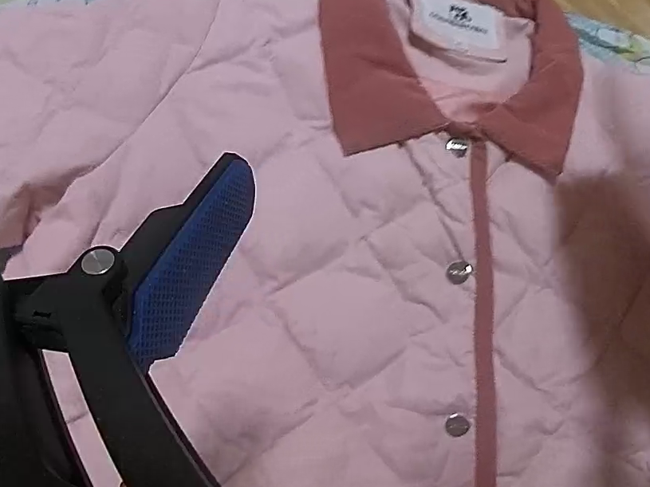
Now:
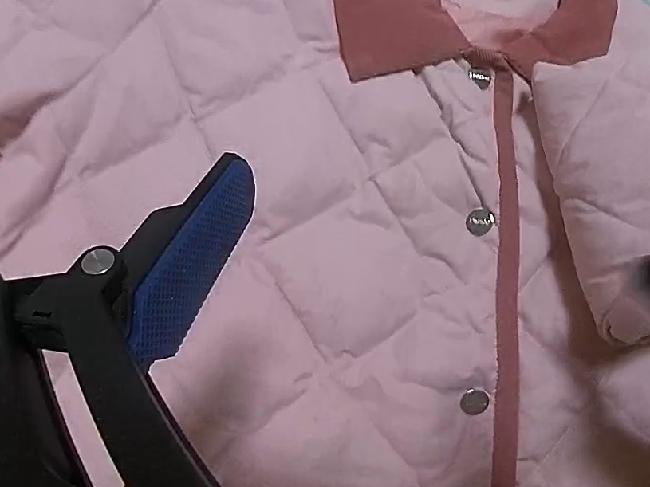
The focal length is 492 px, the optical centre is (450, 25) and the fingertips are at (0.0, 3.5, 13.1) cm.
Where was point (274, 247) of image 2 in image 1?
[281, 296]
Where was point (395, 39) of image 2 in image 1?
[381, 117]
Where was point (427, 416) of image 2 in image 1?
[416, 437]
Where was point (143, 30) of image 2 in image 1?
[160, 113]
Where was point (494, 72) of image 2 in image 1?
[470, 141]
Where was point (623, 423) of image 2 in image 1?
[595, 445]
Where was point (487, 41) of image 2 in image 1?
[463, 114]
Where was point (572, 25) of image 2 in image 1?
[541, 95]
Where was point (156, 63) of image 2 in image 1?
[174, 142]
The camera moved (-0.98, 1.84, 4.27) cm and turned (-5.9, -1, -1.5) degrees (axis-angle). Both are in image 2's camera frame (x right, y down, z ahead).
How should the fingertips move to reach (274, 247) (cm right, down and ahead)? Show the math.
Match in image 1: (281, 296)
Lens distortion: too large to triangulate
Depth by eye ~ 20.6 cm
Right of the camera ~ -8.4 cm
Down from the camera ~ 10.6 cm
From the fingertips = (right, down, depth) - fingertips = (-8.4, 10.6, 20.6) - (0.0, 3.5, 13.1) = (-8.4, 7.1, 7.5) cm
Between the fingers? no
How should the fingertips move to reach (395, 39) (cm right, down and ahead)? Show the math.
Match in image 1: (381, 117)
Lens distortion: small
Without the rotation = (381, 117) rotated by (5.9, 1, 1.5) degrees = (389, 64)
Shift in y = 64 - 39 = 25 px
Pixels from centre = 64 - 25 = 39 px
Depth = (focal length * move down - pixels from centre * move ahead) / shift = (492 * 1.84 - 39 * 4.27) / 25 = (905.28 - 166.53) / 25 = 738.75 / 25 = 29.6 cm
Right of the camera = (x - centre x) * depth / focal length = (395 - 450) * 29.6 / 492 = -3.3 cm
Down from the camera = (y - centre y) * depth / focal length = (39 - 25) * 29.6 / 492 = 0.8 cm
From the fingertips = (right, down, depth) - fingertips = (-3.3, 0.8, 29.6) - (0.0, 3.5, 13.1) = (-3.3, -2.7, 16.5) cm
Between the fingers? no
